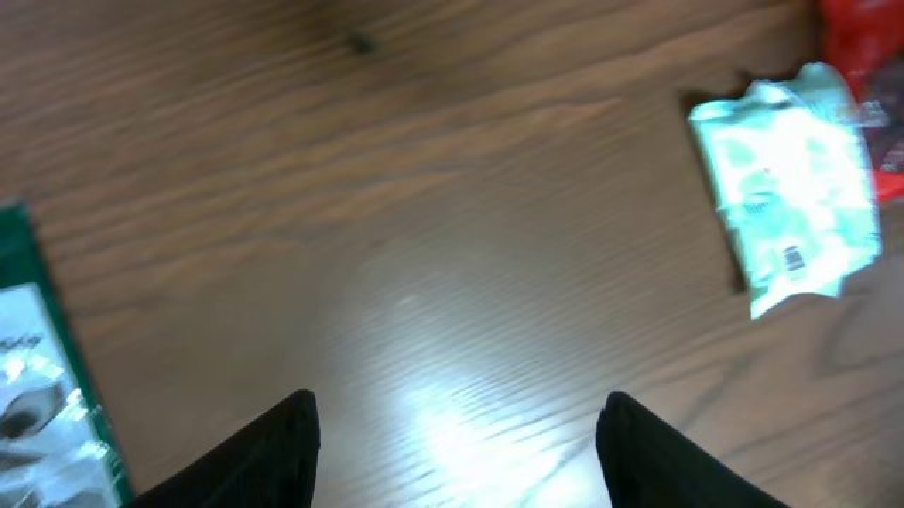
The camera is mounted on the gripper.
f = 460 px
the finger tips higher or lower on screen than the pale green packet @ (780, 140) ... lower
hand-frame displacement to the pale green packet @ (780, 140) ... right: 7.0 in, up: 0.7 in and forward: 7.1 in
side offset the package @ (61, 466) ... left: 7.8 in
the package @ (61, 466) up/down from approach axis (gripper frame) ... down: 4.9 in
